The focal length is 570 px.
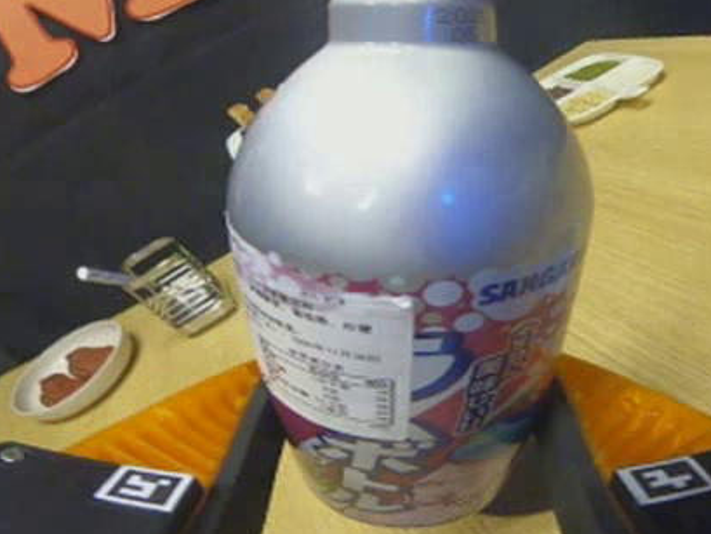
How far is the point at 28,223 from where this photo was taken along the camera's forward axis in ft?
2.192

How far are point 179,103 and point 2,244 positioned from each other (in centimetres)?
33.6

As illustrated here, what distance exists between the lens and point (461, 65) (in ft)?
0.261

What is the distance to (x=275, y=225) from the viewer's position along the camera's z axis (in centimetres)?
8.5

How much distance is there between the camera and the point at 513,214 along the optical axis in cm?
7.8

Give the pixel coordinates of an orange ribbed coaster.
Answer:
(652, 416)

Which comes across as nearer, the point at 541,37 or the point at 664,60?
the point at 664,60

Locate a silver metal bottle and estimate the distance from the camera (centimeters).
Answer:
(411, 209), 7.6 centimeters

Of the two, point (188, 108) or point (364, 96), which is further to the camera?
point (188, 108)

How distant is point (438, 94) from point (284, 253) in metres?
0.035

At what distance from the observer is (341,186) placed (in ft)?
0.255

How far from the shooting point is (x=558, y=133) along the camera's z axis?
3.34 inches

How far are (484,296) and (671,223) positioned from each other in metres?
0.267

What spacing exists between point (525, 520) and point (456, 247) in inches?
7.02

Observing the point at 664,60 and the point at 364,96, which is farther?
the point at 664,60

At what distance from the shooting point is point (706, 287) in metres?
0.241

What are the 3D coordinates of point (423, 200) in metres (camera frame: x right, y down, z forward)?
(0.009, -0.010, 0.076)

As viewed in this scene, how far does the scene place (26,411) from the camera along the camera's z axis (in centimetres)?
53.4

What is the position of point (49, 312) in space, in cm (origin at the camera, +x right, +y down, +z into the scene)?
(-43.1, 9.2, 73.0)
